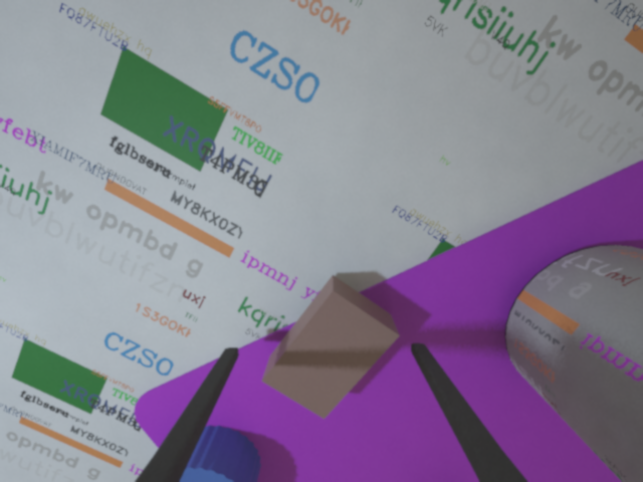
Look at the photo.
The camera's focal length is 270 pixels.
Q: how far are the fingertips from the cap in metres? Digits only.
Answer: 0.078
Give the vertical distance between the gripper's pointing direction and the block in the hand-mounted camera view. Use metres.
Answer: up by 0.005
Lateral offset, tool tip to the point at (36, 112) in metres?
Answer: left by 0.120
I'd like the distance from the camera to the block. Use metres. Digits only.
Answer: 0.113
